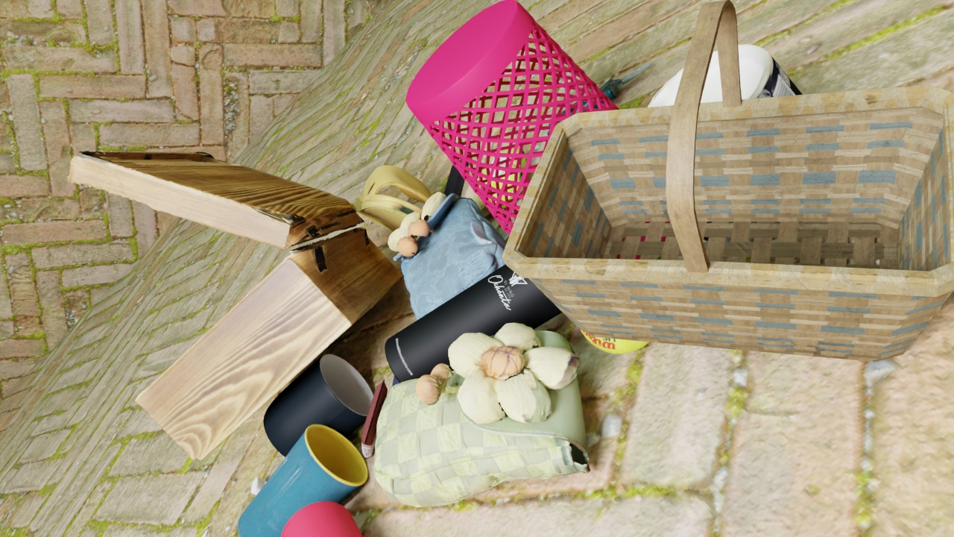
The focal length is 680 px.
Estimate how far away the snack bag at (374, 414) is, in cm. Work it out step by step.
Edge pixels: (381, 381), (364, 458)
True size ≈ 7.3 cm
Size in the image = √((381 − 364)² + (458 − 381)²) = 79 px
Depth = focal length × true size ÷ size in the image = 680 × 7.3 ÷ 79 = 62.8 cm
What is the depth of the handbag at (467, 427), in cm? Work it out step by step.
Edge pixels: (374, 424), (584, 422)
True size ≈ 16.2 cm
Size in the image = √((584 − 374)² + (424 − 422)²) = 210 px
Depth = focal length × true size ÷ size in the image = 680 × 16.2 ÷ 210 = 52.5 cm
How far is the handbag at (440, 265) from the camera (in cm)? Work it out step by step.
Edge pixels: (409, 301), (505, 241)
True size ≈ 11.8 cm
Size in the image = √((505 − 409)² + (301 − 241)²) = 113 px
Depth = focal length × true size ÷ size in the image = 680 × 11.8 ÷ 113 = 71.0 cm
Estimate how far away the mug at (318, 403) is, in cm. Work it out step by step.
Edge pixels: (277, 450), (360, 373)
True size ≈ 12.6 cm
Size in the image = √((360 − 277)² + (450 − 373)²) = 113 px
Depth = focal length × true size ÷ size in the image = 680 × 12.6 ÷ 113 = 75.8 cm
